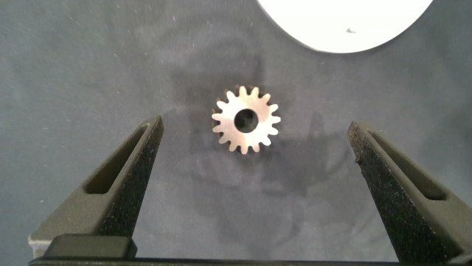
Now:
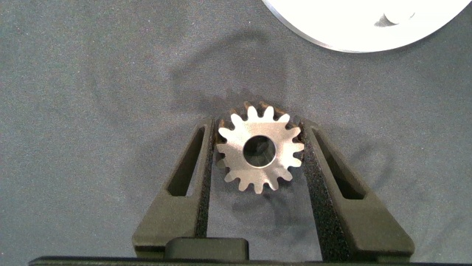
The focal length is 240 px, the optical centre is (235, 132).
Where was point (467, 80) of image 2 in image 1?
[416, 78]
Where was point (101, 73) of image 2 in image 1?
[132, 59]
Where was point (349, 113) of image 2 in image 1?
[325, 100]
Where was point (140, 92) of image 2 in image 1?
[162, 76]
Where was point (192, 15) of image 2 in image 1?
[207, 17]
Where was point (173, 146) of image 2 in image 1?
[186, 121]
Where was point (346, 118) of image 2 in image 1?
[323, 104]
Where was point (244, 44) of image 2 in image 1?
[246, 42]
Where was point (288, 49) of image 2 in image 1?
[280, 47]
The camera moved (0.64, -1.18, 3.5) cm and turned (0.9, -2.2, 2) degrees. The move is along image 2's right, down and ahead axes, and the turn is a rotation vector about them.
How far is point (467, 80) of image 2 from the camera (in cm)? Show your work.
In image 1: (416, 78)
Lens distortion: small
Without the rotation = (416, 78) rotated by (-0.9, 2.2, -2) degrees = (428, 74)
Parallax in x = 428 − 467 = -39 px
Pixels from centre = 428 − 235 = 193 px
Depth = (focal length × move right − pixels from centre × move ahead) / parallax = (240 × 0.64 − 193 × 3.5) / (-39) = (153.6 − 675.5) / (-39) = -521.9 / (-39) = 13.4 cm
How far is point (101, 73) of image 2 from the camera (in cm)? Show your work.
In image 1: (132, 59)
Lens distortion: small
Without the rotation = (132, 59) rotated by (-0.9, 2.2, -2) degrees = (141, 68)
Parallax in x = 141 − 101 = 40 px
Pixels from centre = 141 − 235 = -94 px
Depth = (focal length × move right − pixels from centre × move ahead) / parallax = (240 × 0.64 − (-94) × 3.5) / 40 = (153.6 − (-329)) / 40 = 482.6 / 40 = 12.1 cm
